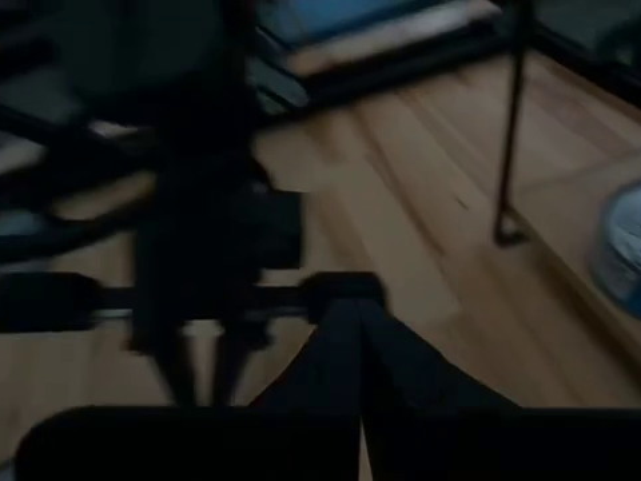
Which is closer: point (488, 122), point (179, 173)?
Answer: When point (488, 122) and point (179, 173) are compared by distance to the camera, the closer is point (179, 173).
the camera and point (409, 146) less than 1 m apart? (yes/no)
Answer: yes
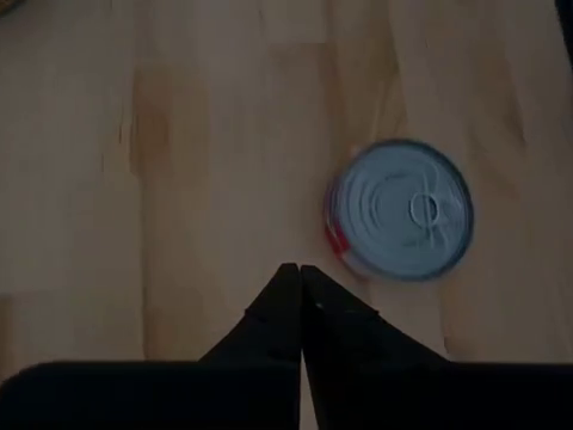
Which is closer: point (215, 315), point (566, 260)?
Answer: When point (215, 315) and point (566, 260) are compared by distance to the camera, the closer is point (215, 315).
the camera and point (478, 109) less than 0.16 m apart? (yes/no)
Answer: no
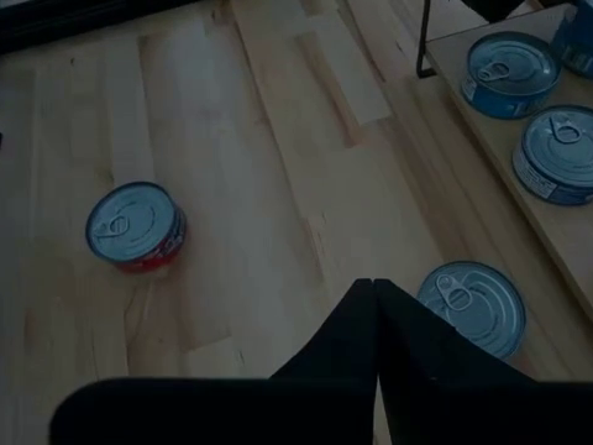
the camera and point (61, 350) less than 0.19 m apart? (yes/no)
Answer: no
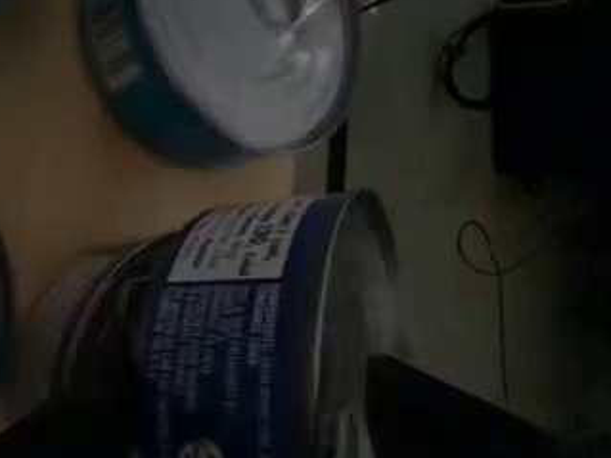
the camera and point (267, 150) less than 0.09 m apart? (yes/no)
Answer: no
